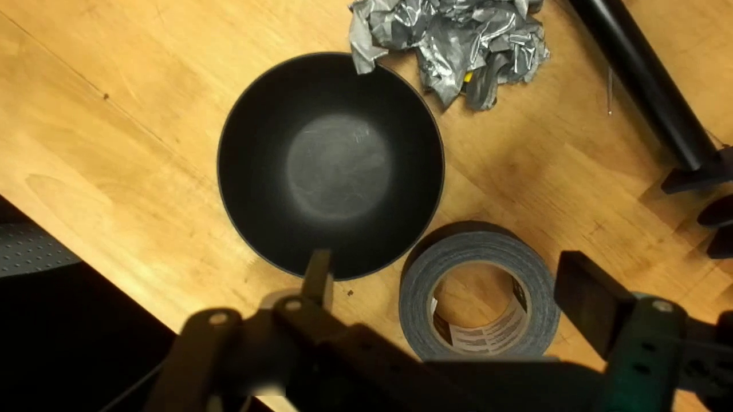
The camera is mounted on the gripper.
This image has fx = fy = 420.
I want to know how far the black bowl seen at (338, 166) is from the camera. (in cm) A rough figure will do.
38cm.
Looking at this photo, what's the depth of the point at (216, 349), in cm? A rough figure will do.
10cm.
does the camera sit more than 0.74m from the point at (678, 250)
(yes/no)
No.
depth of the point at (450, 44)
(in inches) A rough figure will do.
12in.
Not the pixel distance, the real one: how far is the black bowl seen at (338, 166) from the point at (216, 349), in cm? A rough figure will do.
29cm.
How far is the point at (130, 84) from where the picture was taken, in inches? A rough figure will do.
15in.
